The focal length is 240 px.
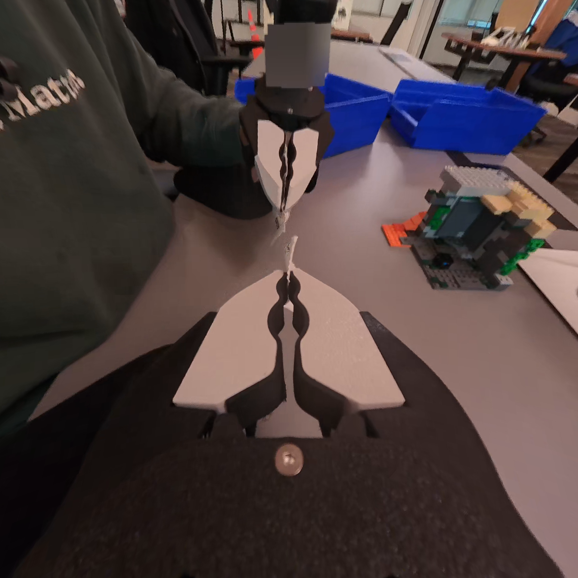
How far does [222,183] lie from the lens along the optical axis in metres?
0.393

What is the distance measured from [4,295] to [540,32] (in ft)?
17.187

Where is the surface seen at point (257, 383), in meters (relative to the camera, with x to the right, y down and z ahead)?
(-0.009, 0.027, 0.068)

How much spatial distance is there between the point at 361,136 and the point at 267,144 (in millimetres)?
419

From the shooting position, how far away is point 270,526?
41mm

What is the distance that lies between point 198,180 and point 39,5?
21.2 cm

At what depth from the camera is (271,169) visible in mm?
230

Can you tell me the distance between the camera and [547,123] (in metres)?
3.651

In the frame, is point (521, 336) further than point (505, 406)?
Yes

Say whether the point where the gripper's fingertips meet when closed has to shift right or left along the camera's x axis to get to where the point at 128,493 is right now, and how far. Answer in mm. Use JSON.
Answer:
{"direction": "left", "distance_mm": 30}

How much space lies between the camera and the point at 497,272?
0.309m

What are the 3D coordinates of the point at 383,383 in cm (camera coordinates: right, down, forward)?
(2.7, 2.7, 6.8)

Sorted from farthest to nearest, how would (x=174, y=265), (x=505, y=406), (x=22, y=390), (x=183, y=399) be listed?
(x=174, y=265) > (x=505, y=406) > (x=22, y=390) > (x=183, y=399)

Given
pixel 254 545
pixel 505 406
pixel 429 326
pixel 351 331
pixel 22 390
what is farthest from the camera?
pixel 429 326

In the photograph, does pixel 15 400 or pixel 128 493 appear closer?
pixel 128 493

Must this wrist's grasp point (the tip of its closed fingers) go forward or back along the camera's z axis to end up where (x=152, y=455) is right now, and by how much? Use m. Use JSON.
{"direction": "back", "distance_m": 0.091}

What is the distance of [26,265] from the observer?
178 millimetres

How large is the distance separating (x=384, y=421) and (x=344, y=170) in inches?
21.09

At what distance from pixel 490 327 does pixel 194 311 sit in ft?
1.090

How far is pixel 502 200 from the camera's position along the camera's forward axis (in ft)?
0.955

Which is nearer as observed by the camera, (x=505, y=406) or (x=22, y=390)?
(x=22, y=390)

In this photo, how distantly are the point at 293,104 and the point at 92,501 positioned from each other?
1.011 ft

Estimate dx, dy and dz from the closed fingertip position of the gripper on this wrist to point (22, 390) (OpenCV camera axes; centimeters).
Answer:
(-20.4, 8.6, 4.1)

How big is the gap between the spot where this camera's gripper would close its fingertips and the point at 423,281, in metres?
0.245

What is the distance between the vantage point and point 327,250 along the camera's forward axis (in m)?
0.339

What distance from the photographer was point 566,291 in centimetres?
31.9

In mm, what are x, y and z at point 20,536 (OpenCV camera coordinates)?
(-148, 136, 134)
